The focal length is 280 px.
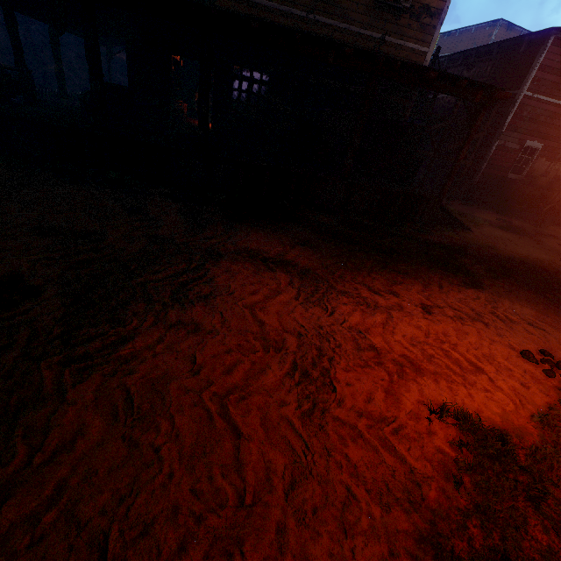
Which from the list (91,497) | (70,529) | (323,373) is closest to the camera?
(70,529)

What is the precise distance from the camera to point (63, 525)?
1.60 m

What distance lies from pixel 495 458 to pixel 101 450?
10.4ft

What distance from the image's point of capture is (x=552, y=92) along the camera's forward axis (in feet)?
41.0

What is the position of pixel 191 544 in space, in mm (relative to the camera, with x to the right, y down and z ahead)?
(-513, 1523, 1616)

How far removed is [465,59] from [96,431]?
22.8 m

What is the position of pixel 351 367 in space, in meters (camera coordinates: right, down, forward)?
(0.77, 0.96, 3.07)

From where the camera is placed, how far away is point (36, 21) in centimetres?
1708

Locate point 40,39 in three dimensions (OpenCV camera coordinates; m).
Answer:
(-14.62, -14.68, 17.11)

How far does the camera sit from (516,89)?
1261cm

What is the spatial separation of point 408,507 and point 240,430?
1325 mm

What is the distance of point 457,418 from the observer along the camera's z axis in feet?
8.97

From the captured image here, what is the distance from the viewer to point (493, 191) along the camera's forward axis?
1482 cm

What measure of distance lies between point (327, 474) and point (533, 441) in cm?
221

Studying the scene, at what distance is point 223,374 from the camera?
267cm

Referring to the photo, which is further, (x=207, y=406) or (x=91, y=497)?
(x=207, y=406)

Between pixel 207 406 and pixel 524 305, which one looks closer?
pixel 207 406

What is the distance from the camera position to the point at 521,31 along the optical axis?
27234mm

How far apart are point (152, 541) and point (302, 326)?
236 centimetres

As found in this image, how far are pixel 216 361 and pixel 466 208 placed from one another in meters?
15.3

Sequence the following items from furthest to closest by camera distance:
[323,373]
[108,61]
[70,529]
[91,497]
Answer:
1. [108,61]
2. [323,373]
3. [91,497]
4. [70,529]

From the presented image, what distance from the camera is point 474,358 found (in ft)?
11.9

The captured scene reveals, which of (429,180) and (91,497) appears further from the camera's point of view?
(429,180)
